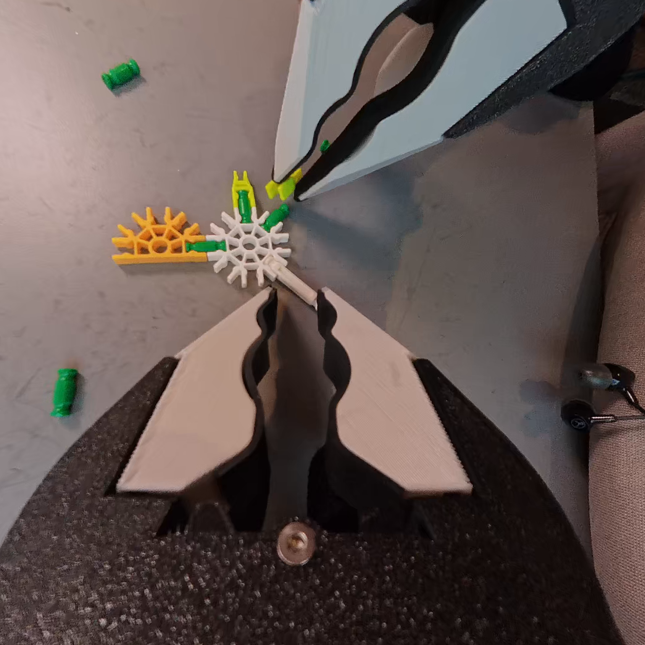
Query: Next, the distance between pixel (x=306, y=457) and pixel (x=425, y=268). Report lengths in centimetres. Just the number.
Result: 11.0
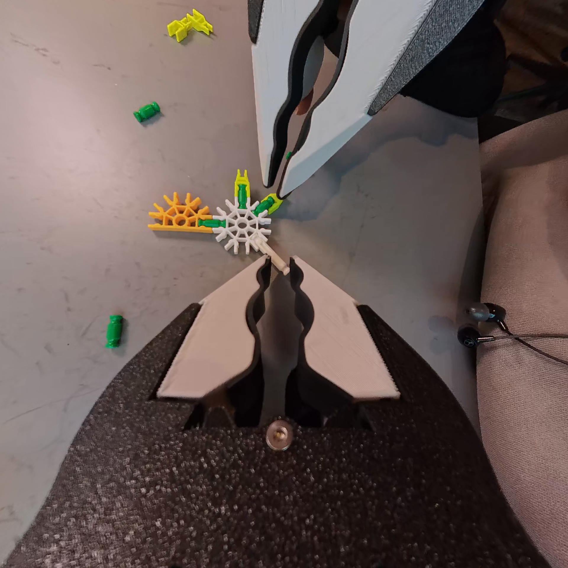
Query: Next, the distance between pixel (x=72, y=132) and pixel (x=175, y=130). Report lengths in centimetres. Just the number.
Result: 6.4
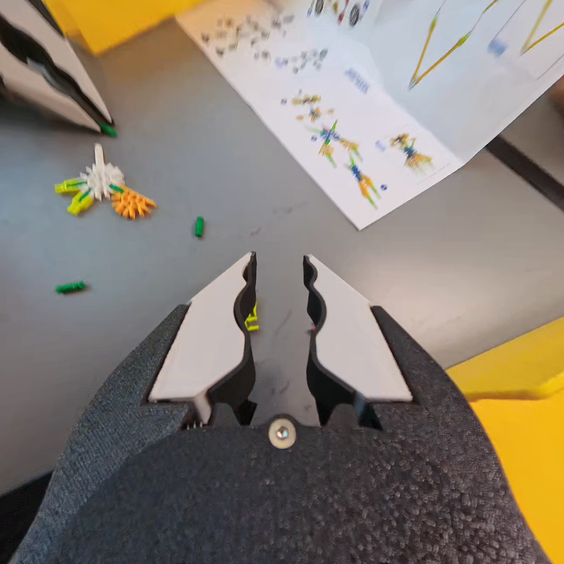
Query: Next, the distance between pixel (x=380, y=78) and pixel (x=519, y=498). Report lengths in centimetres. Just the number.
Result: 40.3
